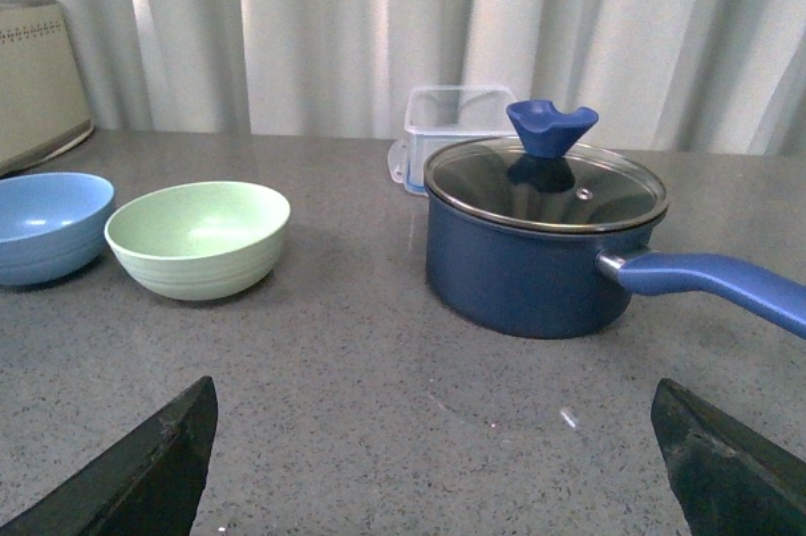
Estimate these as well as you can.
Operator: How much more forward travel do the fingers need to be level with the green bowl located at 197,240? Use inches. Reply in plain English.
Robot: The axial distance from the jaws to the green bowl located at 197,240 is 13.2 in.
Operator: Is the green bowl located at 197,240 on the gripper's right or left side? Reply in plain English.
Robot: In this image, the green bowl located at 197,240 sits on the gripper's left.
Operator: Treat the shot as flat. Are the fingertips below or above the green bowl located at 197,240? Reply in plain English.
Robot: The fingertips appear below the green bowl located at 197,240 in the shot.
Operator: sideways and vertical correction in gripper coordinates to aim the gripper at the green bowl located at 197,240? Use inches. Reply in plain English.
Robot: To line the gripper up with the green bowl located at 197,240 in its own frame, it should move 6.7 in left and 5.3 in down.
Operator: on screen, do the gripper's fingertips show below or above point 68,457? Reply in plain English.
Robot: In the image, the gripper's fingertips are above point 68,457.
